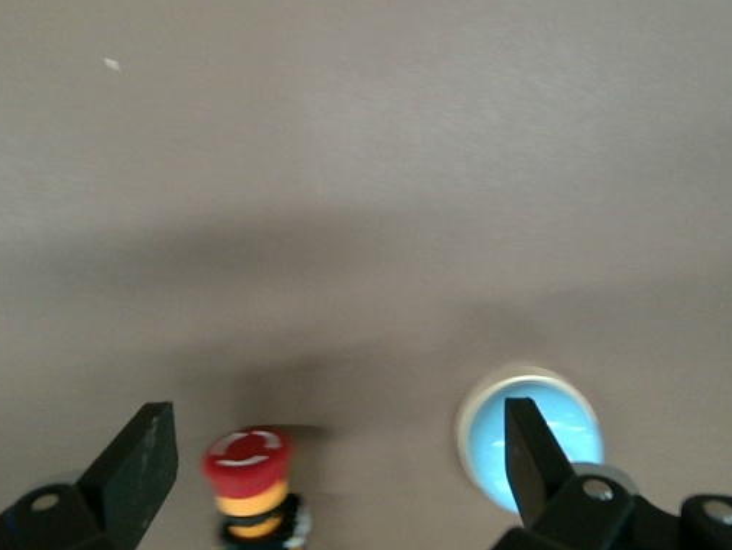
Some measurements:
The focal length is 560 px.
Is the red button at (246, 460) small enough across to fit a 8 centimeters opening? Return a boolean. true
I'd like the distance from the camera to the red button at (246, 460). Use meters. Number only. 0.241
